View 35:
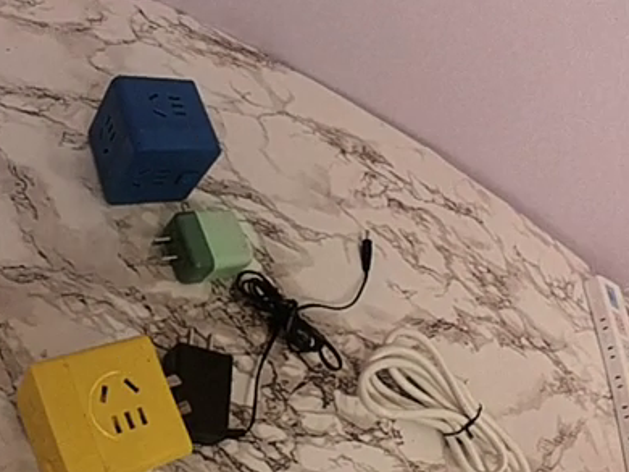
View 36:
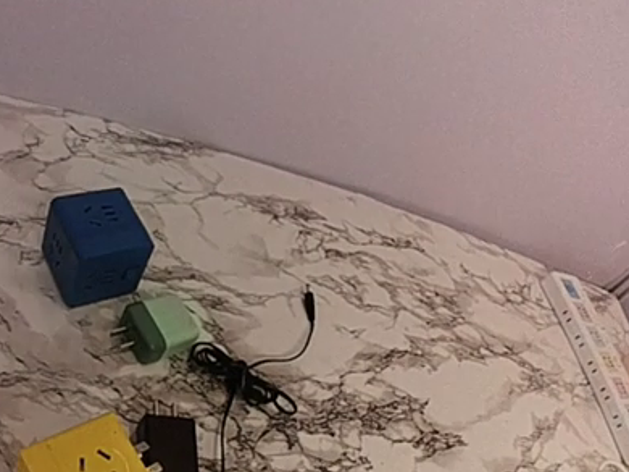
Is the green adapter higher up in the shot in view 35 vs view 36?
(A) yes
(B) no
A

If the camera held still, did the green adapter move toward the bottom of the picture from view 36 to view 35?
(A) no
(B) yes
A

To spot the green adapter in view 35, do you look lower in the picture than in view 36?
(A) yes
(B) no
B

